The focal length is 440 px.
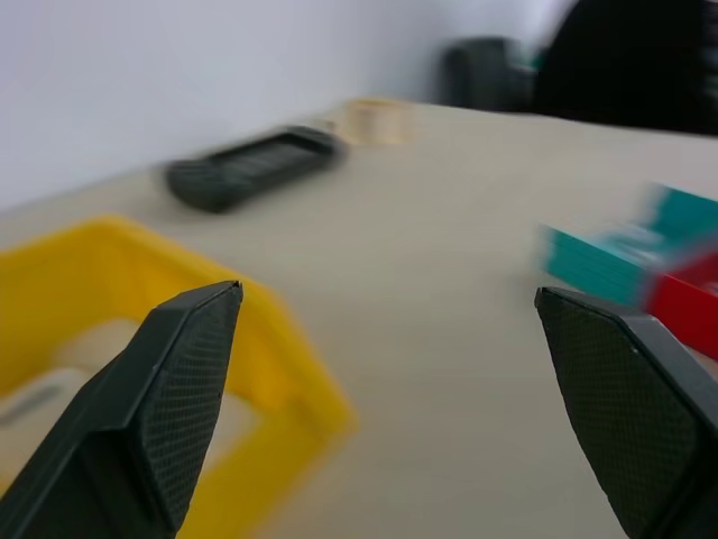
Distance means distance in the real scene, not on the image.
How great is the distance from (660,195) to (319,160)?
1.232 feet

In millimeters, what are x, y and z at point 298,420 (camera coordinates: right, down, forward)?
(-25, 63, 187)

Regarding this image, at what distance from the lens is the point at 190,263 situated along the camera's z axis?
0.224 m

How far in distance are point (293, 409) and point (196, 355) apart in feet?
0.394

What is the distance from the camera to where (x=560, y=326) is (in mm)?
91

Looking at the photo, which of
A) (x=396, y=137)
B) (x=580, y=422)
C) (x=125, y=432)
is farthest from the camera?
(x=396, y=137)

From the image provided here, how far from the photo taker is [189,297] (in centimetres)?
9.1

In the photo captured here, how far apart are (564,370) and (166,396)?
74 mm

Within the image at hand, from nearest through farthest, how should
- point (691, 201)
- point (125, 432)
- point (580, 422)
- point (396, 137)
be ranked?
1. point (125, 432)
2. point (580, 422)
3. point (691, 201)
4. point (396, 137)

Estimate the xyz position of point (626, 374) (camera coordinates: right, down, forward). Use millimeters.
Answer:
(42, 16, 69)

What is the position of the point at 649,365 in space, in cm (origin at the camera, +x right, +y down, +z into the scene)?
(4.3, 1.4, 6.5)

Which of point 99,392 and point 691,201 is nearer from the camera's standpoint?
point 99,392

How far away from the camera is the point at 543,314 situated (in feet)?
0.322

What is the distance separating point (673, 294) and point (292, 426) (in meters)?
0.245

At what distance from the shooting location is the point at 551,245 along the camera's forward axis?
346 millimetres

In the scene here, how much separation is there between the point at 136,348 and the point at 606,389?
7.6 cm

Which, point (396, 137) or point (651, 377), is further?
point (396, 137)

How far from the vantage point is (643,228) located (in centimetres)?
38.4

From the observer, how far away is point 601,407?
0.075m

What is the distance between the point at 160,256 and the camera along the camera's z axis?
238mm

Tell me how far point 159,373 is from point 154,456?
0.037ft

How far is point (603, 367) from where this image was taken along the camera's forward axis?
0.075m
